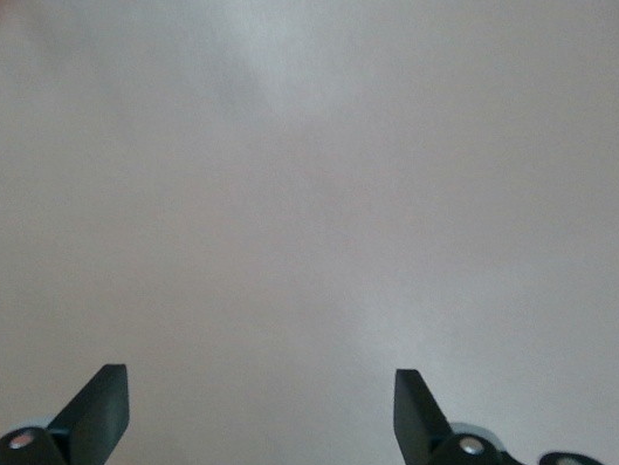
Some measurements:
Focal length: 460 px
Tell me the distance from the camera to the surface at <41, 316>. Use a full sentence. The range from the camera to the surface at <41, 316> is 0.415 meters.
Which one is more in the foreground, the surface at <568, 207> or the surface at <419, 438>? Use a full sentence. Of the surface at <568, 207> and the surface at <419, 438>, the shallower in depth is the surface at <419, 438>.
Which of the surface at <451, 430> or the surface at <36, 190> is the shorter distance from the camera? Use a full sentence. Measured from the camera, the closer of the surface at <451, 430> and the surface at <36, 190> is the surface at <451, 430>.
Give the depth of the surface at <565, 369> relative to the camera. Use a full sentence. The picture puts the surface at <565, 369> at a depth of 0.441 meters.
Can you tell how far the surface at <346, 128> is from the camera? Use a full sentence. The surface at <346, 128> is at a depth of 0.406 meters.
